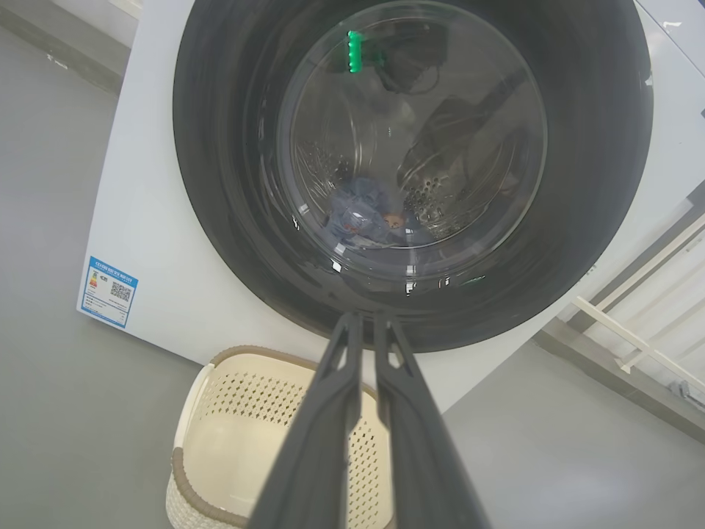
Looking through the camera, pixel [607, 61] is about 31 centimeters away.
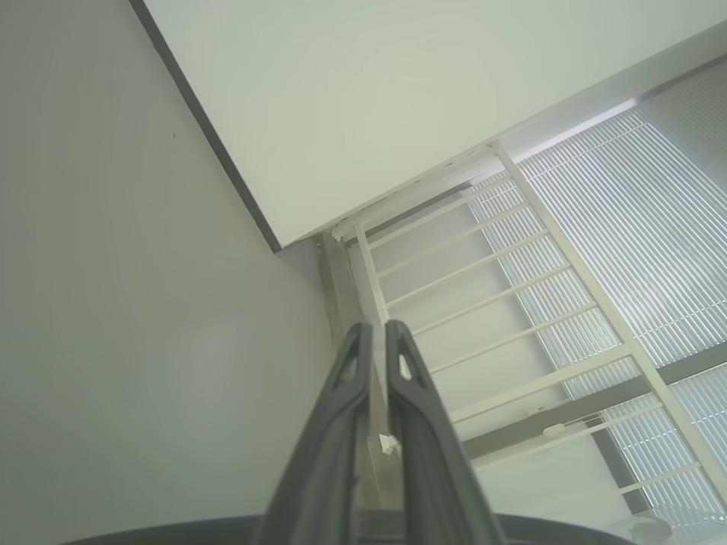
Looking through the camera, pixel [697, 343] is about 111 centimeters away.
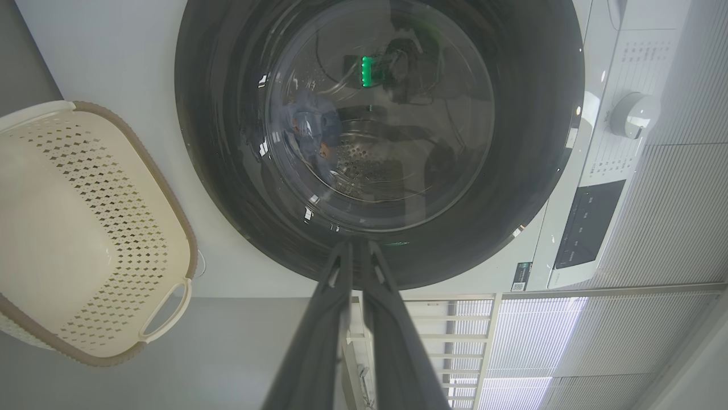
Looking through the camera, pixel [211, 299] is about 71 centimeters away.
